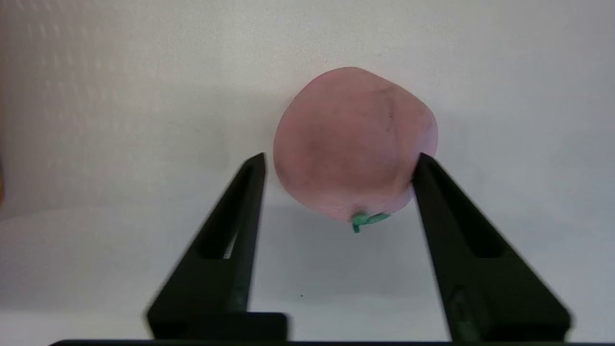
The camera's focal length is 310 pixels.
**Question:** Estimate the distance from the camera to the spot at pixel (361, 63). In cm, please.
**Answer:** around 16.3 centimetres

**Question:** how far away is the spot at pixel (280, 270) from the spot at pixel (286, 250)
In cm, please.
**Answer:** around 1.3 centimetres

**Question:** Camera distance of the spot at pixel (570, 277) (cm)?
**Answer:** around 19.4 centimetres

